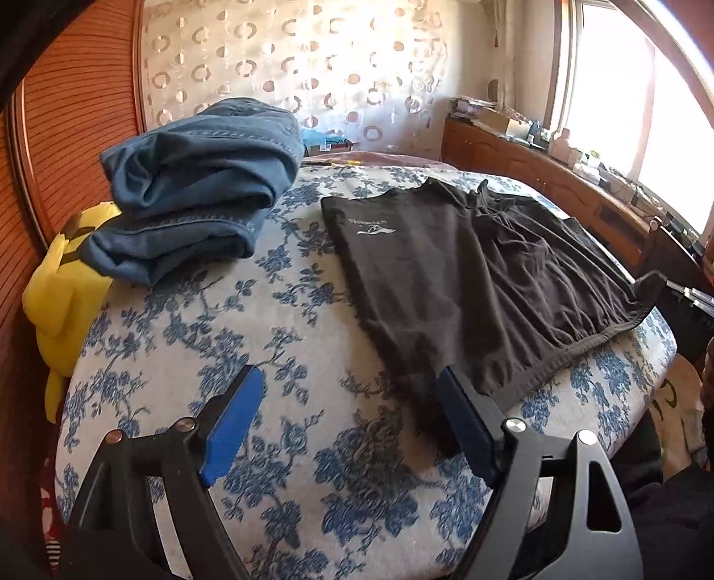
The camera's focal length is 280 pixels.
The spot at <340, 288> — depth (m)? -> 0.207 m.
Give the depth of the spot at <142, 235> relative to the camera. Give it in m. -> 0.163 m.
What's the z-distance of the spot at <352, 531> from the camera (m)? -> 0.094 m.
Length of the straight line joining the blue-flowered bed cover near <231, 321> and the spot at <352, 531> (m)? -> 0.150 m.
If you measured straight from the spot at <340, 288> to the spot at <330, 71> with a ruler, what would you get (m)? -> 2.051 m.
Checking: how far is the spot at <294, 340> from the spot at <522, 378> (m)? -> 0.152 m.
